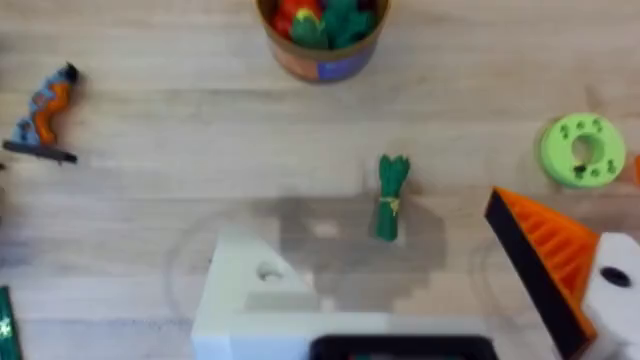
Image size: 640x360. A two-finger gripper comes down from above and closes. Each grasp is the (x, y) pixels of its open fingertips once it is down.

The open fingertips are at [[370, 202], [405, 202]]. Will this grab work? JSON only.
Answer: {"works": true}

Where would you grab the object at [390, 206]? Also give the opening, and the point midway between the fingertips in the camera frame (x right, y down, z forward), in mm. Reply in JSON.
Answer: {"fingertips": [[369, 196], [406, 199]], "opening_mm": 44, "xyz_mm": [83, 17, 427]}

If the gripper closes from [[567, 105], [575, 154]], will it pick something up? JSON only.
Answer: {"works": true}

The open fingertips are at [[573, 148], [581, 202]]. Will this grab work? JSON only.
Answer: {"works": true}

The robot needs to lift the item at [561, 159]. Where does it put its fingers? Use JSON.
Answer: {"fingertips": [[558, 111], [575, 151]]}

